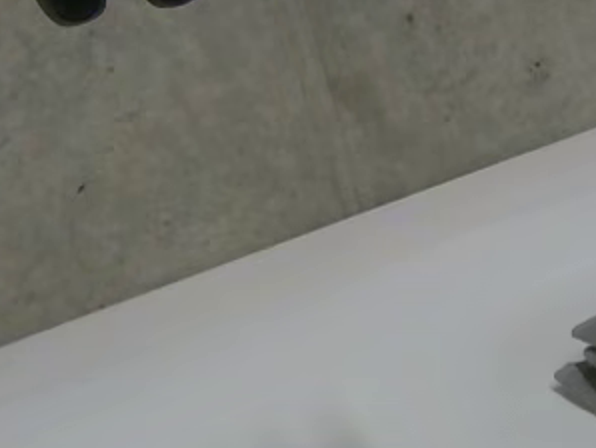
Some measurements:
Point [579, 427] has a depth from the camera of 11.0 in.
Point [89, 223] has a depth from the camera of 26.3 in.
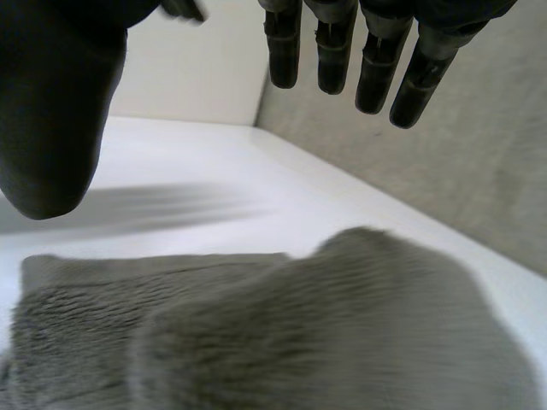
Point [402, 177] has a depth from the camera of 25.4 in.
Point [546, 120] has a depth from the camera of 19.0 in.
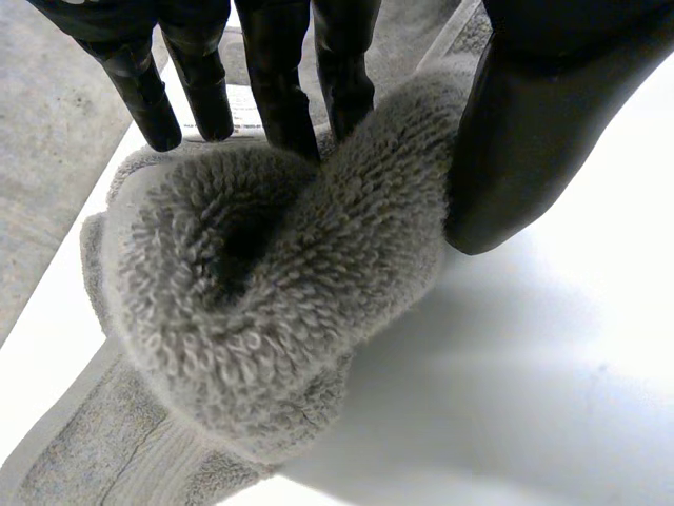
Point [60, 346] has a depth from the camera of 15.9 in.
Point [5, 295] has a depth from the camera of 21.7 in.
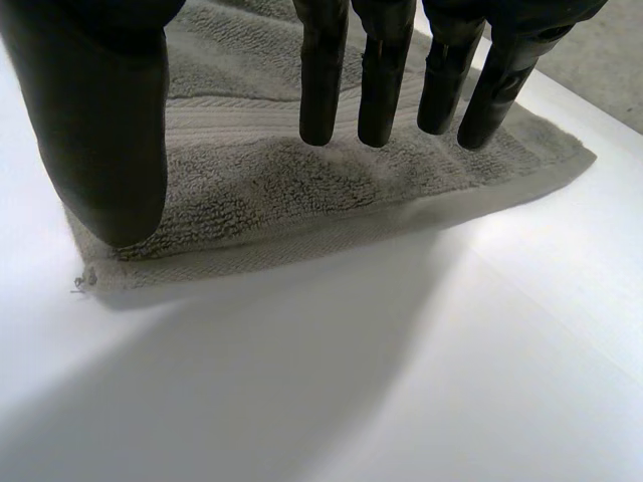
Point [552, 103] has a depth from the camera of 19.0 in.
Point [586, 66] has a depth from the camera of 22.4 in.
